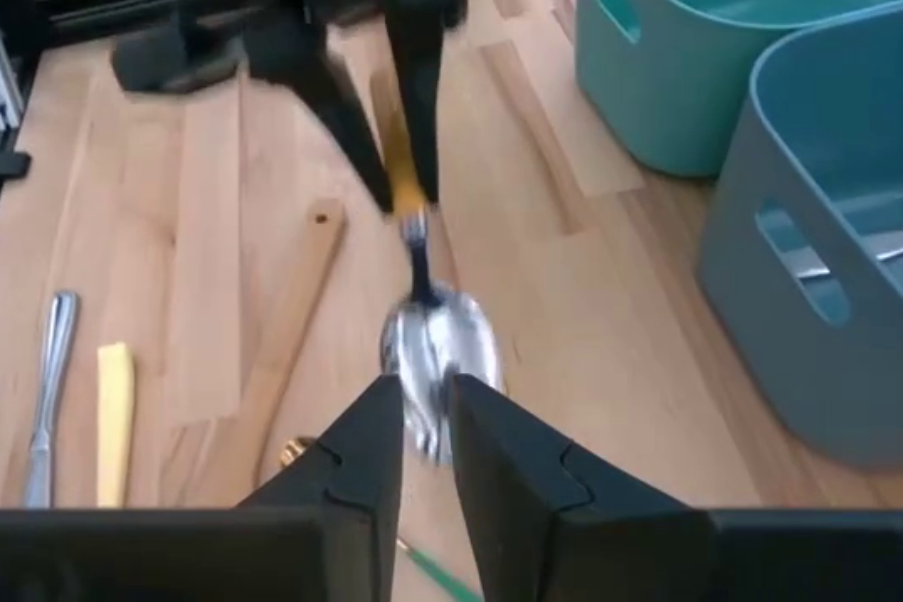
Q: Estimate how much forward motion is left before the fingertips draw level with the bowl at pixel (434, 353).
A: Roughly 7.2 centimetres ahead of the tips.
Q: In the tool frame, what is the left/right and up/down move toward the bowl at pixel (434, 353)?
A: Go 0.8 centimetres to the right and 2.6 centimetres down.
